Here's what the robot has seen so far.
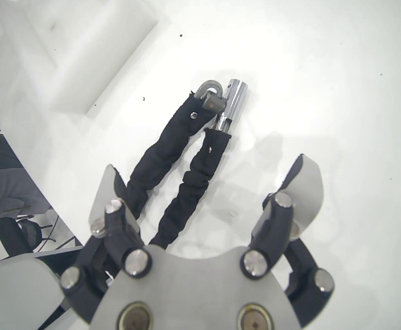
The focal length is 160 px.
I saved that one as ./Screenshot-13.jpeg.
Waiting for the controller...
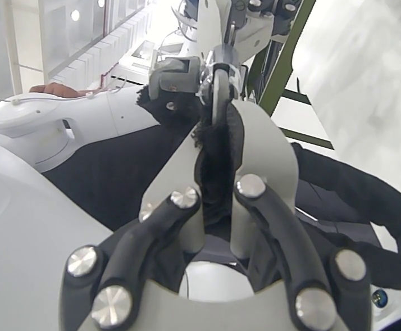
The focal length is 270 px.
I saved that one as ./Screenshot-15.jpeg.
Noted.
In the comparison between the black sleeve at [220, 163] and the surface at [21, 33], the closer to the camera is the black sleeve at [220, 163].
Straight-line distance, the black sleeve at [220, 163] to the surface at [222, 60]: 5.5 cm.
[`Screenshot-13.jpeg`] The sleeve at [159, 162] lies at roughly 16.8 cm from the camera.
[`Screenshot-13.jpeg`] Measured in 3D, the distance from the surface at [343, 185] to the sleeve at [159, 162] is 18.1 cm.
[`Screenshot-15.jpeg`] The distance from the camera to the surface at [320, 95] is 43.0 cm.
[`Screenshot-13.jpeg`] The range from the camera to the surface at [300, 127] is 14.5 cm.
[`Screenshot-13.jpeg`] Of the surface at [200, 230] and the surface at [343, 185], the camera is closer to the surface at [343, 185].
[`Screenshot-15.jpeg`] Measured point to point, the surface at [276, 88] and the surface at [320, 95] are 36.2 cm apart.
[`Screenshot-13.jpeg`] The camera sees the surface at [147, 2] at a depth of 16.0 cm.
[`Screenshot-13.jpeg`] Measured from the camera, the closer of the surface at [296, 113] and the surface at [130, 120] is the surface at [296, 113].
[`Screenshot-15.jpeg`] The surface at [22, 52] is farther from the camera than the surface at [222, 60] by 404.0 cm.
